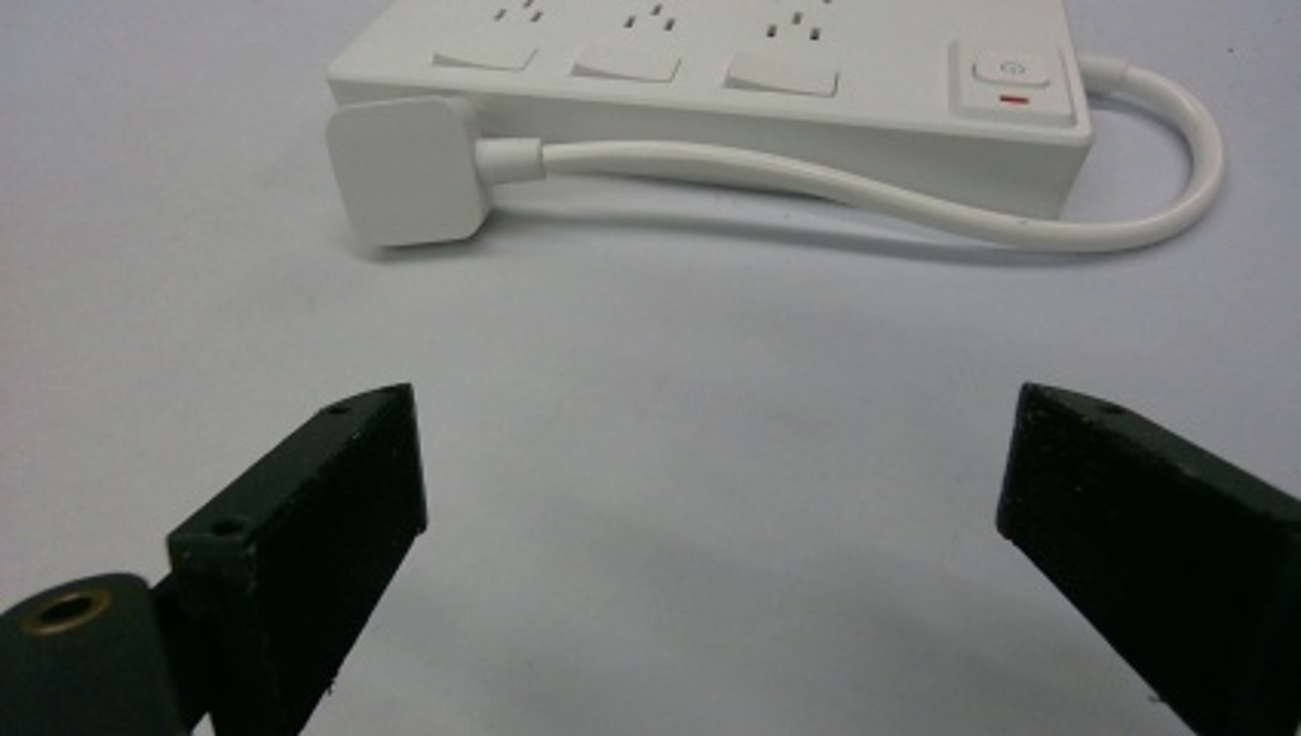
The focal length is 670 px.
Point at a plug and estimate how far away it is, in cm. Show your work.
Pixel: (403, 170)
Edges: (428, 95), (443, 239)
Span in the image = √((443 - 428)² + (239 - 95)²) = 145 px
Real span ≈ 3.5 cm
Distance = focal length × real span / span in the image = 670 × 3.5 / 145 = 16.2 cm
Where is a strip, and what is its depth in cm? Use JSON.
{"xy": [737, 72], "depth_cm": 18.0}
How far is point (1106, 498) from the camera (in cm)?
7.5
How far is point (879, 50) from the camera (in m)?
0.19
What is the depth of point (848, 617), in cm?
11.7
